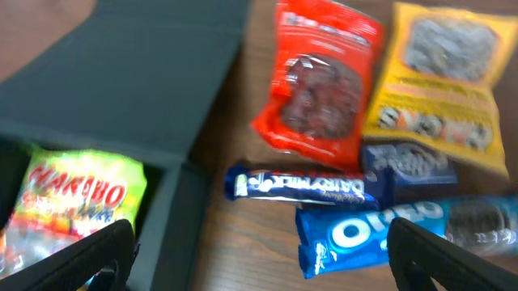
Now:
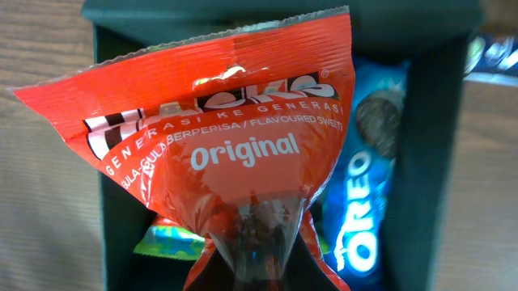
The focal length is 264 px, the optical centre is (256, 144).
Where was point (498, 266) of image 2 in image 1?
out of view
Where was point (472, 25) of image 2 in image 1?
[182, 161]
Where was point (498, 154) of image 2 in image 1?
[282, 266]
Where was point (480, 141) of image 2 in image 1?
[267, 252]
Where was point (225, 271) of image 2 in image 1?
on the gripper
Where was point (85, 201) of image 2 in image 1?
out of view
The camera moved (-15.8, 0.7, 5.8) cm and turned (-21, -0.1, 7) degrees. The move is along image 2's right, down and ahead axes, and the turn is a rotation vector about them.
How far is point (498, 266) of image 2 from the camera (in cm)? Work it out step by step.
In image 1: out of view, so can't triangulate
Depth: about 21.5 cm
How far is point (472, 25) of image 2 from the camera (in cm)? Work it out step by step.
In image 1: (182, 161)
Lens distortion: small
Corrected for the turn = (182, 161) rotated by (21, 0.1, -7) degrees = (176, 71)
Parallax in x = 176 - 472 = -296 px
Pixels from centre = 176 - 256 = -80 px
Depth = (focal length * move right - pixels from centre * move ahead) / parallax = (264 * (-15.8) - (-80) * 5.8) / (-296) = (-4171.2 - (-464)) / (-296) = -3707.2 / (-296) = 12.5 cm
